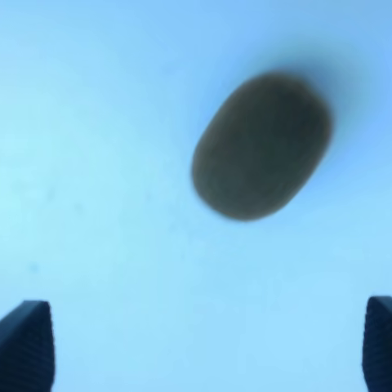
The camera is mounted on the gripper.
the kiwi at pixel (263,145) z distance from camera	8.6 inches
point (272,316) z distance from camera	11.3 inches
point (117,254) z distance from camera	11.5 inches
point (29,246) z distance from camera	11.8 inches
